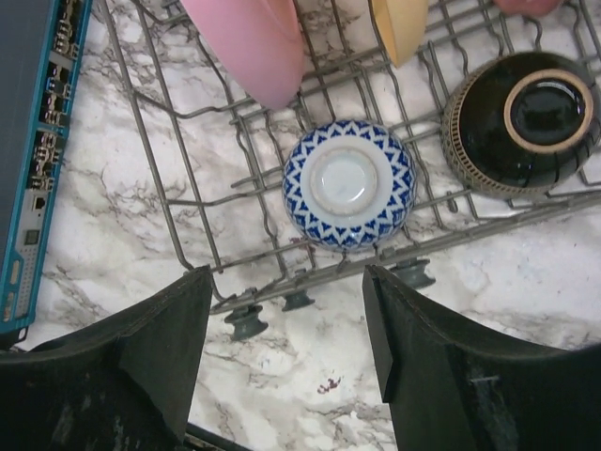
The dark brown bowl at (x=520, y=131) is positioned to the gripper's right.
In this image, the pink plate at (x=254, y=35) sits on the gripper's left.
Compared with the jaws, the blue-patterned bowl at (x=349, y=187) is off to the right.
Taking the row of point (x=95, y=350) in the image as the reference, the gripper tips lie above it.
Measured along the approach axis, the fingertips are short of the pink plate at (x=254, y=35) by 12.9 cm.
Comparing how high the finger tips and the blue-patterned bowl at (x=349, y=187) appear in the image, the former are lower.
